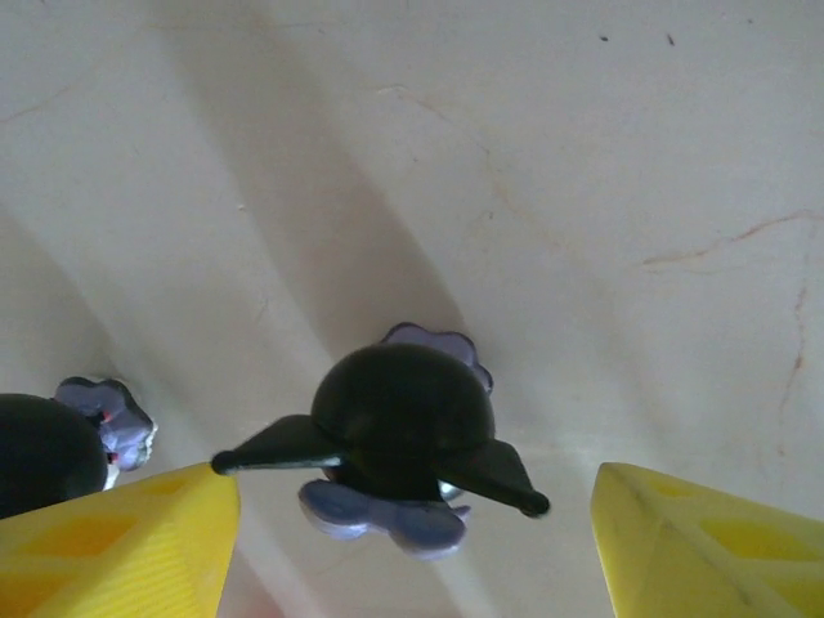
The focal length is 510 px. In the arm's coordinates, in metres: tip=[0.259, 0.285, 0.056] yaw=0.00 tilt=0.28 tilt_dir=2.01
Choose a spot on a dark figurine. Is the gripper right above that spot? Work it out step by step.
Dark figurine: at (403, 431)
Where the gripper would land: (416, 489)
Offset right in the picture ~ -0.002 m
Offset up in the picture ~ 0.013 m
Picture right, in the arm's axes = (cos(yaw), sin(yaw)) = (cos(0.00), sin(0.00)) = (1.000, 0.000)
Picture up, in the arm's axes = (-sin(yaw), cos(yaw)) = (0.000, 1.000)
Move = offset right * picture right + offset up * picture up = -0.002 * (1.000, 0.000) + 0.013 * (0.000, 1.000) = (-0.002, 0.013) m
Goal = tip + move = (0.259, 0.285) + (-0.002, 0.013) = (0.257, 0.298) m
Length of the move = sqrt((-0.002)**2 + 0.013**2) = 0.013 m
Lined up (within 0.02 m)? 0.013 < 0.02, so yes
